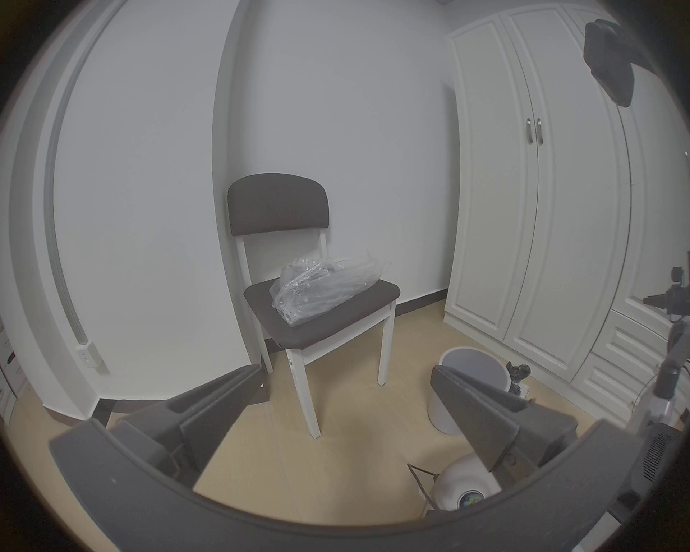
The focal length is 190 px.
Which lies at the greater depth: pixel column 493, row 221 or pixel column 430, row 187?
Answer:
Pixel column 430, row 187
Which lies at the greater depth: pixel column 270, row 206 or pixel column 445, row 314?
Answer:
Pixel column 445, row 314
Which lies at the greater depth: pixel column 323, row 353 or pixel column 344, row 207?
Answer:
Pixel column 344, row 207
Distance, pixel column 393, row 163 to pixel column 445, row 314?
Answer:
0.930 m
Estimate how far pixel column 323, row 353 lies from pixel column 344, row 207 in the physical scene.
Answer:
0.640 m
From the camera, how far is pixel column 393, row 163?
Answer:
0.841 m
